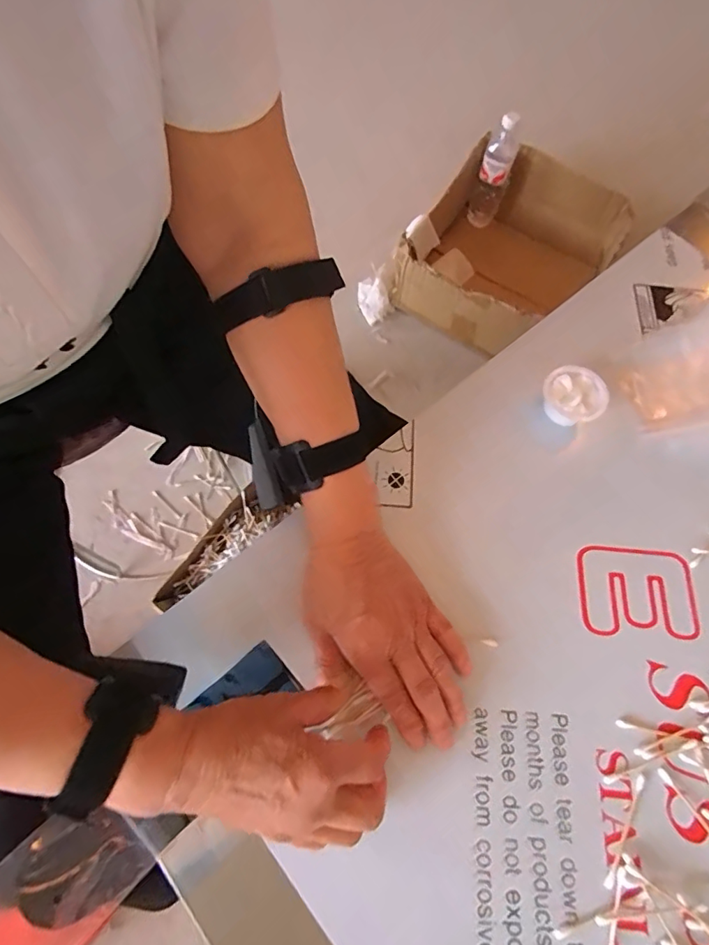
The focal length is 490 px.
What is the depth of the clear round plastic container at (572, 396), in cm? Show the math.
Edges: (542, 396), (609, 396)
True span ≈ 5.9 cm
Apparent span = 609 - 542 = 67 px
Distance = focal length × true span / apparent span = 490 × 5.9 / 67 = 43.1 cm
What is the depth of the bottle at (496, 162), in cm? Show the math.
Edges: (513, 112), (477, 228)
True span ≈ 26.1 cm
Apparent span = √((513 - 477)² + (228 - 112)²) = 121 px
Distance = focal length × true span / apparent span = 490 × 26.1 / 121 = 105.7 cm
